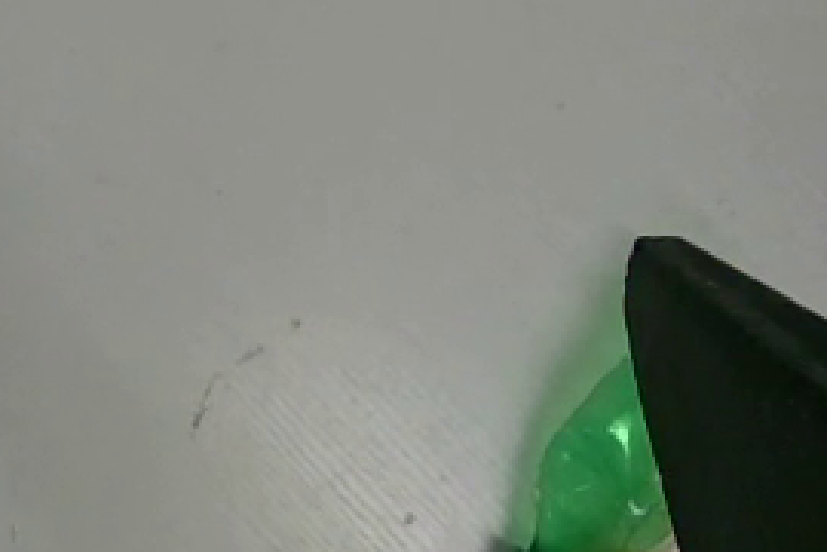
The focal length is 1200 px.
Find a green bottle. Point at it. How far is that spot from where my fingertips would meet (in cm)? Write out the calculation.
Where the fingertips would meet: at (264, 262), depth: about 14.9 cm
Green bottle: at (598, 498), depth: about 46.5 cm
Forward = object depth - fingertip depth = 46.5 - 14.9 = 31.6 cm
Right of the fingertips: about 11.8 cm
Down from the fingertips: about 12.7 cm
Total distance = sqrt(forward^2 + right^2 + down^2) = sqrt(31.6^2 + 11.8^2 + 12.7^2) = 36.0 cm
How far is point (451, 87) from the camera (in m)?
0.526
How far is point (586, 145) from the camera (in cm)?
53.4
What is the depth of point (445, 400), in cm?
50.0
